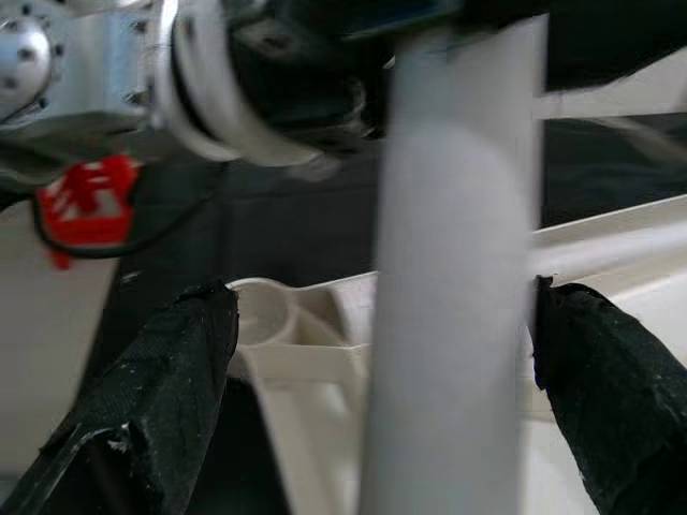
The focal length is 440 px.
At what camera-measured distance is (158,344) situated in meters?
0.074

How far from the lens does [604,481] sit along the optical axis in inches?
2.82

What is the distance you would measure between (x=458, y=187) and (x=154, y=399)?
0.062 metres

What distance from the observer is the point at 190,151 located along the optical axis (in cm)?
16.0

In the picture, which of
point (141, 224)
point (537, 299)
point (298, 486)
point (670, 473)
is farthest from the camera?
point (141, 224)

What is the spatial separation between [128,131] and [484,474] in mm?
150

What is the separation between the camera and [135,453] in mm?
61

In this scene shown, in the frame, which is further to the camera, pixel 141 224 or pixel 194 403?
pixel 141 224

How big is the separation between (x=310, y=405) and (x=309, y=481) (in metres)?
0.036

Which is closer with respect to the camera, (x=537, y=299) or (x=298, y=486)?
(x=537, y=299)

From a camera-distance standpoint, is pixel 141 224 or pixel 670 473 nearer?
pixel 670 473

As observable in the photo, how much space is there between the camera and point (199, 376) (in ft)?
0.259

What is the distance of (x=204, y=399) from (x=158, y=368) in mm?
15

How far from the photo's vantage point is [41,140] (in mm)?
160

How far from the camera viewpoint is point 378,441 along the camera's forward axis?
3.21 inches

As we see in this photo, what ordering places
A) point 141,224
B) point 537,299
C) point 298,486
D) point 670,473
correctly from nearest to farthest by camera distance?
point 670,473 < point 537,299 < point 298,486 < point 141,224

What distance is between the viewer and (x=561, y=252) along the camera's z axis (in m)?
0.329

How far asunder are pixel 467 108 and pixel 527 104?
0.51 inches

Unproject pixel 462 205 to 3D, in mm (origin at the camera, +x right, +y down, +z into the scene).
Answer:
(22, -8, 81)

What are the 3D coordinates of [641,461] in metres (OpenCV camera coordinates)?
(0.044, 0.031, 0.064)

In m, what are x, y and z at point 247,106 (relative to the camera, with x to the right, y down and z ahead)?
(-0.029, -0.043, 0.131)

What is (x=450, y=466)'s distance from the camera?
76 mm
